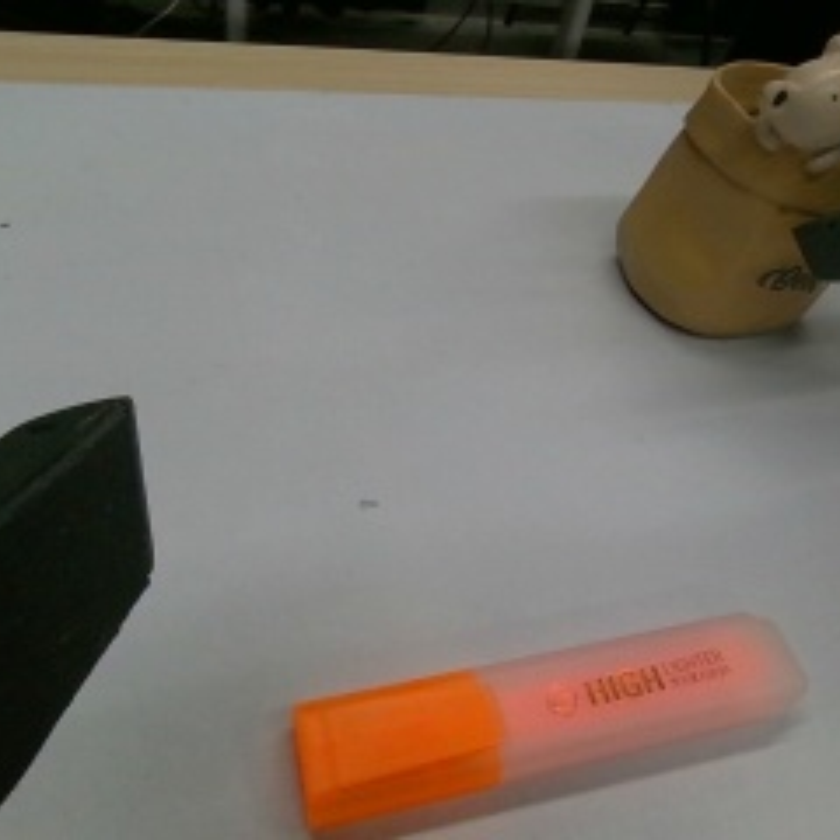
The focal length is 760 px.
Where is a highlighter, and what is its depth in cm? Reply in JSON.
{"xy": [551, 719], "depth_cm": 16.5}
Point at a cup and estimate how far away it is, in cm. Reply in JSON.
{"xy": [726, 229], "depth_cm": 26.0}
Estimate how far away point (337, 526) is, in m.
0.200
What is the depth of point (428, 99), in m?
0.374
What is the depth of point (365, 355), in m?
0.245
